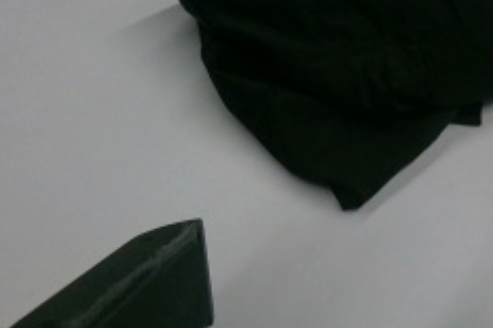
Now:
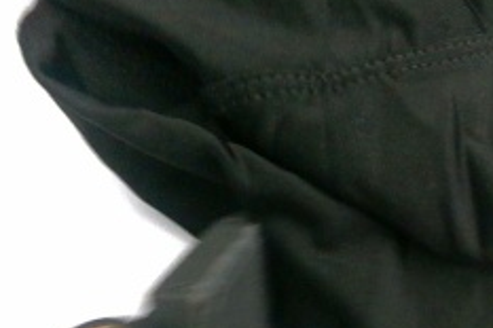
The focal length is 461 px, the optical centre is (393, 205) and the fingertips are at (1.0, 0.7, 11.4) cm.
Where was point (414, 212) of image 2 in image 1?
[346, 95]
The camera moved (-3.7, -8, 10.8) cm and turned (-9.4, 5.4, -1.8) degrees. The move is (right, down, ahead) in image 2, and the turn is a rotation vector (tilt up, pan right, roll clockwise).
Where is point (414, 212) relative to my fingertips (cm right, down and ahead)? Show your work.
Match in image 1: (346, 95)
Lens distortion: small
Without the rotation = (346, 95) rotated by (9.4, -5.4, 1.8) degrees = (303, 6)
Disparity in y = 6 - 212 = -206 px
Pixels from centre = 6 - 205 = -199 px
Depth = (focal length * move down - pixels from centre * move ahead) / disparity = (461 * (-8) - (-199) * 10.8) / (-206) = (-3688 - (-2149.2)) / (-206) = -1538.8 / (-206) = 7.5 cm
Right of the camera = (x - centre x) * depth / focal length = (414 - 393) * 7.5 / 461 = 0.3 cm
Down from the camera = (y - centre y) * depth / focal length = (212 - 205) * 7.5 / 461 = 0.1 cm
Offset = (right, down, depth) - fingertips = (0.3, 0.1, 7.5) - (1.0, 0.7, 11.4) = (-0.7, -0.6, -3.9) cm
Between the fingers? maybe
